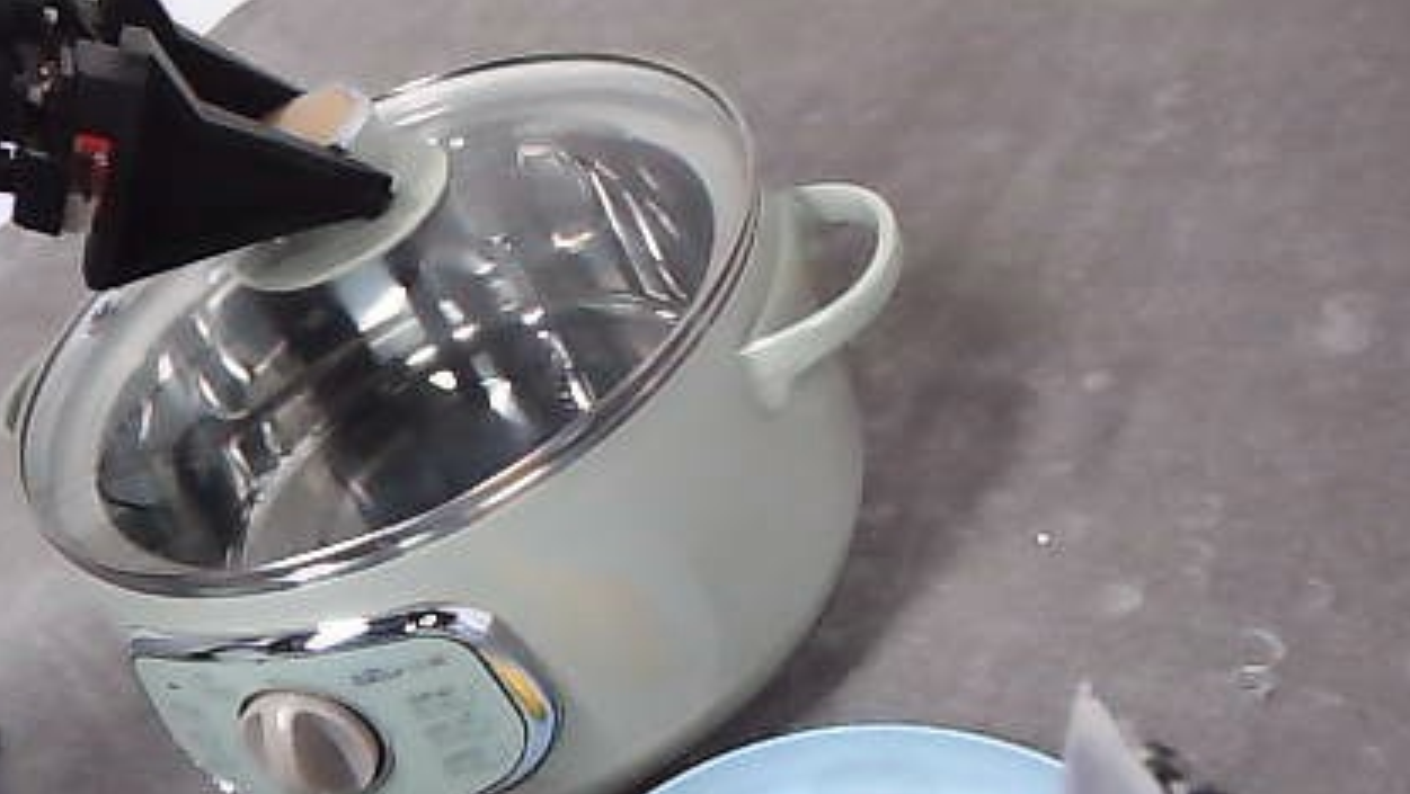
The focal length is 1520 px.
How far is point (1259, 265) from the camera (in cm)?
51.8
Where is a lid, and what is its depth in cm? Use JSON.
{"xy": [289, 410], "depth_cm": 53.7}
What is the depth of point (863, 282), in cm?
39.4
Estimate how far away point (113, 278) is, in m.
0.402
